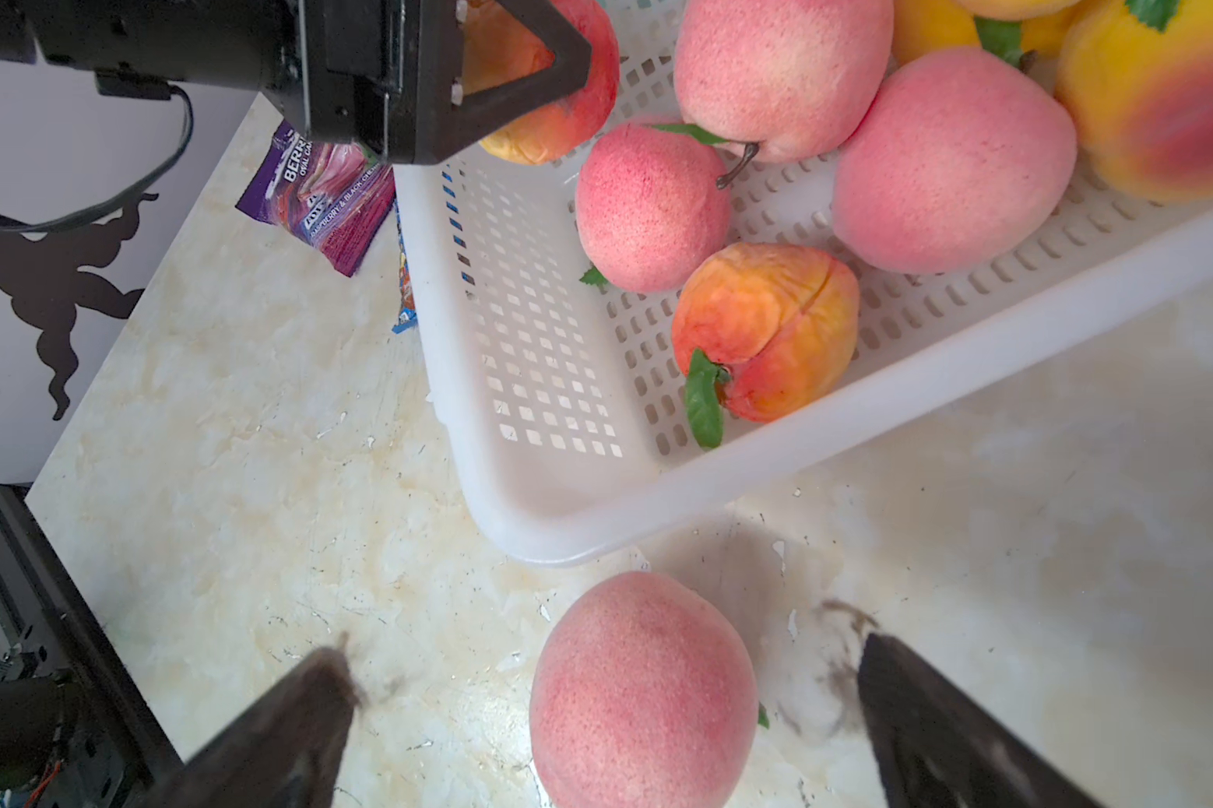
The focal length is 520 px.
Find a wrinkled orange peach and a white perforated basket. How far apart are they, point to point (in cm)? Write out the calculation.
Wrinkled orange peach: at (768, 305), depth ≈ 19.2 cm
White perforated basket: at (581, 464), depth ≈ 22.0 cm
Difference in the image plane ≈ 9.1 cm
Depth difference = 22.0 - 19.2 = 2.8 cm
Total distance = √(difference in the image plane² + depth difference²) = √(9.1² + 2.8²) = 9.5 cm
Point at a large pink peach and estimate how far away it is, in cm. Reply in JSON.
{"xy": [644, 685], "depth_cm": 16.5}
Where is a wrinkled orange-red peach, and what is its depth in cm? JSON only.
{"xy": [504, 49], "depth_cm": 20.2}
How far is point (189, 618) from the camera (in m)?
0.37
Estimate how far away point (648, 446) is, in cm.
26.4
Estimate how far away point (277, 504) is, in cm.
36.7
